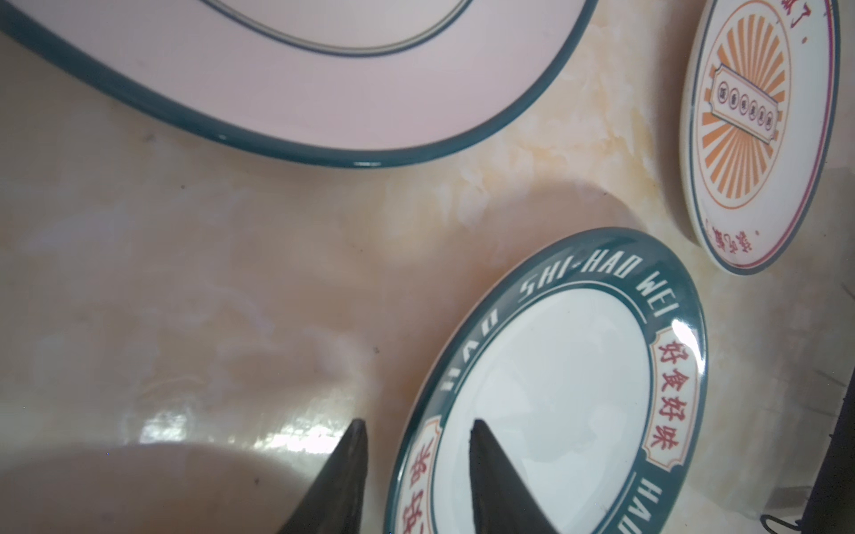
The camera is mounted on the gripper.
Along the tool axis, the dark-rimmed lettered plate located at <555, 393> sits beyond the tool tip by 46 mm.
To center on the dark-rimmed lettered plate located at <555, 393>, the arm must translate right.
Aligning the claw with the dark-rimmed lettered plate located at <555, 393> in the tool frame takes 72 mm to the right and 34 mm down.
